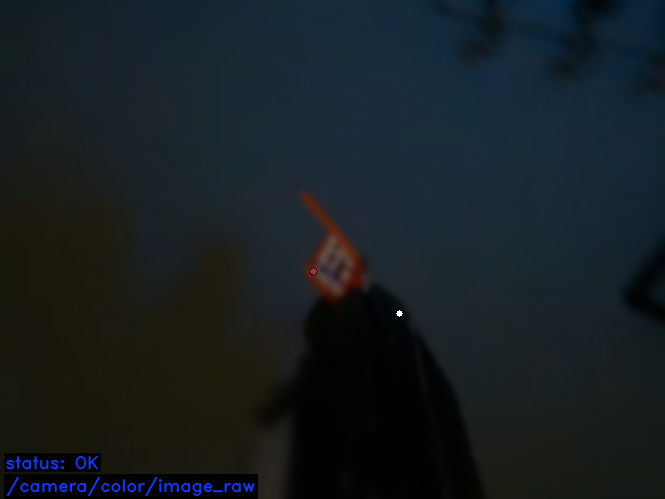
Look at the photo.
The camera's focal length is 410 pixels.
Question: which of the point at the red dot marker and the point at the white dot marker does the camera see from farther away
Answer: The more distant is the point at the red dot marker.

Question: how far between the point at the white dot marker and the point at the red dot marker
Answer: Straight line: 1.7 in.

